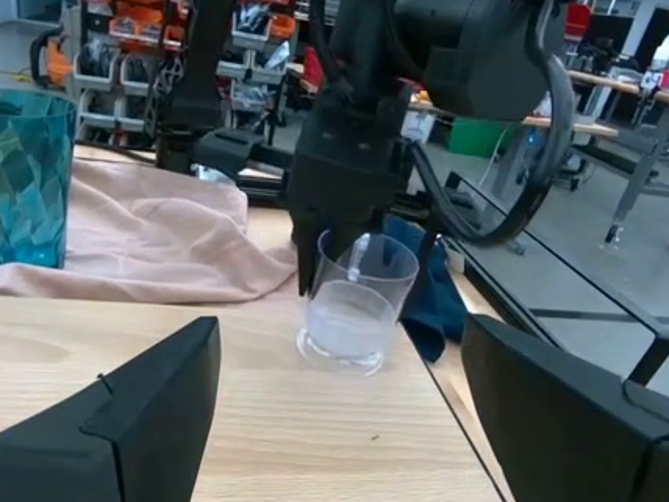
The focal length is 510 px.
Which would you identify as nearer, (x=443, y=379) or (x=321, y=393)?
(x=321, y=393)

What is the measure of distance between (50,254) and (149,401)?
450 millimetres

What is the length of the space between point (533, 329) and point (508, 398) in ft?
1.535

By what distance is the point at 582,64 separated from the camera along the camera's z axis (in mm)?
3878

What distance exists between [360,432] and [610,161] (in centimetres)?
372.6

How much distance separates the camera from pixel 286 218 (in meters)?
0.692

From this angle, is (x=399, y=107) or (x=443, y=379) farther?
(x=443, y=379)

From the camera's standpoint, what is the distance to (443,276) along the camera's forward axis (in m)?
0.606

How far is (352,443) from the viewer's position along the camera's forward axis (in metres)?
0.304

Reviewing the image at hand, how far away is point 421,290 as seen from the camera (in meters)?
0.533

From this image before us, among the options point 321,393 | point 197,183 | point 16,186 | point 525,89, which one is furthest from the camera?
point 197,183

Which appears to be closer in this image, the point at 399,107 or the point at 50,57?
the point at 399,107

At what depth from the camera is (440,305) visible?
52.4cm

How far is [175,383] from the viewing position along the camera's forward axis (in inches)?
2.96

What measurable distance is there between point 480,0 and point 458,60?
0.084ft

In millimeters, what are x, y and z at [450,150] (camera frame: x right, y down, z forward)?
(965, -837, 4342)

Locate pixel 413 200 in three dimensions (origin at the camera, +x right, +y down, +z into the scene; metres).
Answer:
(0.051, -0.033, 0.339)

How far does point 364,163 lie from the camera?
0.900ft

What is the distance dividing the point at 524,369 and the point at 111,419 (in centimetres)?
6.3

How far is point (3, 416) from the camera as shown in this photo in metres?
0.260

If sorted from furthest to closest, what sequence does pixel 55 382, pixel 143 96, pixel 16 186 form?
pixel 143 96, pixel 16 186, pixel 55 382

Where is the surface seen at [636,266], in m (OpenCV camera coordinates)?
(1.722, 0.090, 3.040)

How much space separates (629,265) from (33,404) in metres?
3.331
